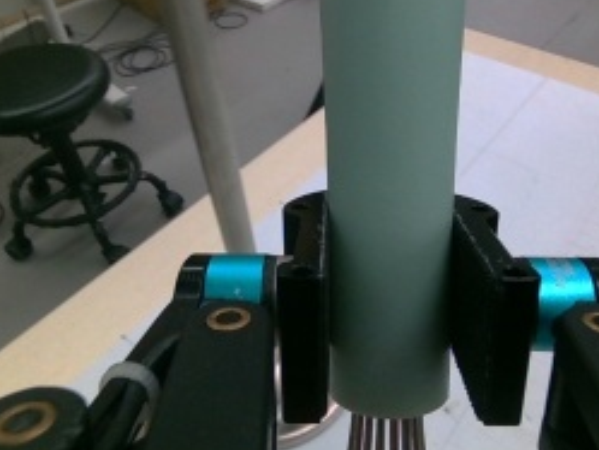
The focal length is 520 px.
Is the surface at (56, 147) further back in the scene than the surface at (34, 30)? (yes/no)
no
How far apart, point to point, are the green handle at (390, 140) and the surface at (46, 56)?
1.31 m
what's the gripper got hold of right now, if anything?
It's holding a green cylindrical handle with thin metal wires coming out of the bottom.
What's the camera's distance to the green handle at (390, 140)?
0.09 m
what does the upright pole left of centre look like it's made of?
grey metal
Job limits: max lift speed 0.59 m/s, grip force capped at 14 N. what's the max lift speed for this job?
0.59 m/s
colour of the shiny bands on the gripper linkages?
bright blue / teal
